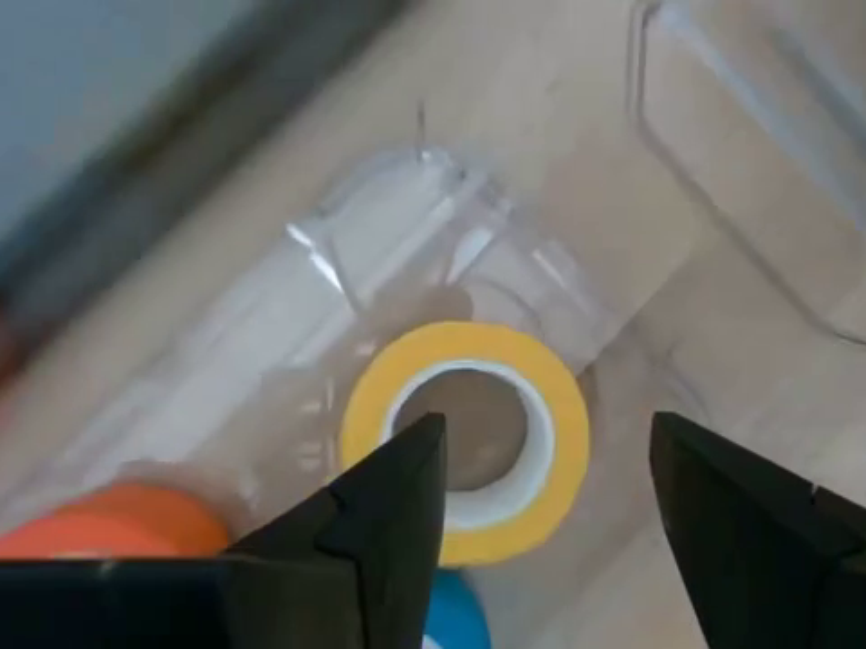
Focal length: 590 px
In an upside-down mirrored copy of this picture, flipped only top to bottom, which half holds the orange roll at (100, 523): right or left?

left

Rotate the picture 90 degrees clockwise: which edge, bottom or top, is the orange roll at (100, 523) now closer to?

top

